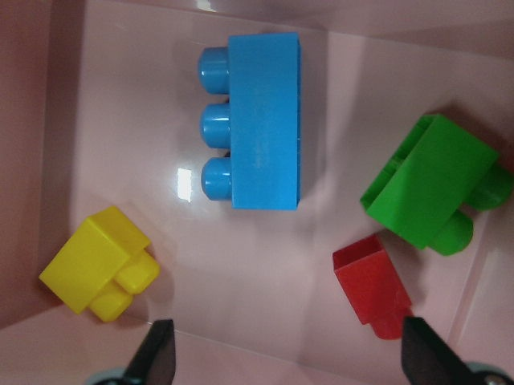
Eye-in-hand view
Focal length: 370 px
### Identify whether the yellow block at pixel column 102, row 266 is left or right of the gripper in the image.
left

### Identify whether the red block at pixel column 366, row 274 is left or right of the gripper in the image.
right

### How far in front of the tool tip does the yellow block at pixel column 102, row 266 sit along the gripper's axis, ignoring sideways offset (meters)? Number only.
0.083

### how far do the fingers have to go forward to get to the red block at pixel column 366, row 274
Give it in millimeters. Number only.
55

